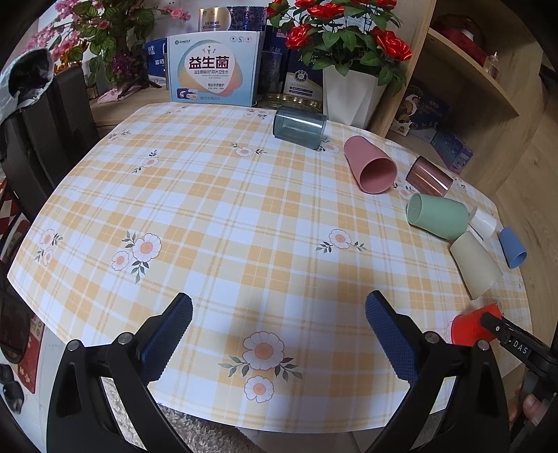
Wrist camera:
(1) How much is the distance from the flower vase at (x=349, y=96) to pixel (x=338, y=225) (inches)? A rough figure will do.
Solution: Close to 14 in.
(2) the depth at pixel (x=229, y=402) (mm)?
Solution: Around 143 mm.
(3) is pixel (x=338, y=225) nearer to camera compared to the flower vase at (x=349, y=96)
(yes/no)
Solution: Yes
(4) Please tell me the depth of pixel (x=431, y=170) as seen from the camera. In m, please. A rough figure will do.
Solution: 0.34 m from the camera.
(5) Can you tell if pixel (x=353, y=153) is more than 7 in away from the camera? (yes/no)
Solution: Yes
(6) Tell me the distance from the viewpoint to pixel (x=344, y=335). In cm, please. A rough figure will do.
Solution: About 20 cm from the camera.
